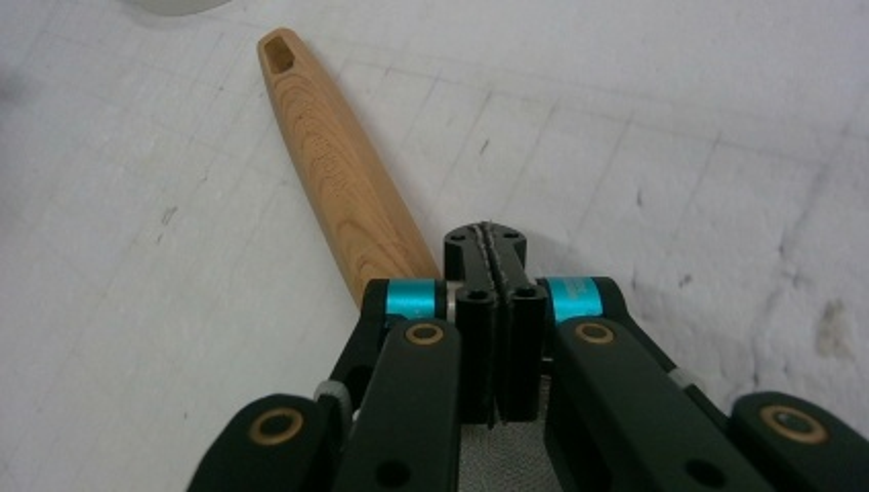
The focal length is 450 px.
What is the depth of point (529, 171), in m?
0.116
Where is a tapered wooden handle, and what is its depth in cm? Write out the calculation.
Location: (333, 169)
Edge pixels: (301, 180), (371, 145)
Apparent size = √((371 - 301)² + (180 - 145)²) = 78 px
True size ≈ 2.4 cm
Distance = focal length × true size / apparent size = 450 × 2.4 / 78 = 13.8 cm
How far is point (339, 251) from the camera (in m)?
0.124
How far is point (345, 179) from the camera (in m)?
0.129
